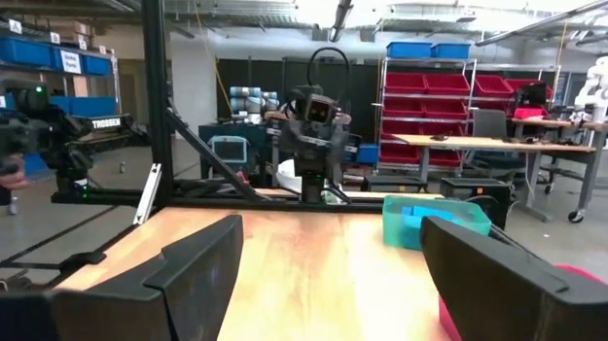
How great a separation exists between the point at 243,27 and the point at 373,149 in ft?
9.519

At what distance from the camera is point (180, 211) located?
2.444ft

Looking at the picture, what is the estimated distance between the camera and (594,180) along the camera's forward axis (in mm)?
3114

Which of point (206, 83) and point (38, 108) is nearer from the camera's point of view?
point (38, 108)

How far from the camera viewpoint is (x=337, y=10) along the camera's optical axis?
15.271 feet

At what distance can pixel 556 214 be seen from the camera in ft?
10.925

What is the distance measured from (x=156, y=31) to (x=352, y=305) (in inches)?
26.32

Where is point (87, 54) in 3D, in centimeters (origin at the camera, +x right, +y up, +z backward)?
(-240.0, 128.0, -347.8)

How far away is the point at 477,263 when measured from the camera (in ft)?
0.256

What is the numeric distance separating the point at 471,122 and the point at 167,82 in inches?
172.41

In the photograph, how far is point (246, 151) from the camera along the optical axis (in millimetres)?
2739

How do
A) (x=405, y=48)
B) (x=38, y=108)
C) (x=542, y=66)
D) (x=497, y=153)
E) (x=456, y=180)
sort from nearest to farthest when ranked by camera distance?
(x=38, y=108) → (x=456, y=180) → (x=497, y=153) → (x=405, y=48) → (x=542, y=66)

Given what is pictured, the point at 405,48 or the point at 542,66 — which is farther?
the point at 542,66

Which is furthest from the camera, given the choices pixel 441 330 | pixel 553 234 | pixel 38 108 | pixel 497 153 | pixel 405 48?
pixel 405 48

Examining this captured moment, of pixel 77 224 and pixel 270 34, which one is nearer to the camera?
pixel 77 224

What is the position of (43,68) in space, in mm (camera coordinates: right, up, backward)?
(-2477, 970, -2989)

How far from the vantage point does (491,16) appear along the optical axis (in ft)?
15.664

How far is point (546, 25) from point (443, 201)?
5790 millimetres

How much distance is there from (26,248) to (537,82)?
6075mm

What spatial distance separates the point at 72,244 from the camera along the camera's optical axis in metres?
2.361

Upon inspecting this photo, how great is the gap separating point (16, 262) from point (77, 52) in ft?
7.570

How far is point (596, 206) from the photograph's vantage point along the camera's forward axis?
3583mm

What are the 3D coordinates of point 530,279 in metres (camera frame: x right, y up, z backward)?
(0.047, -0.023, -0.064)
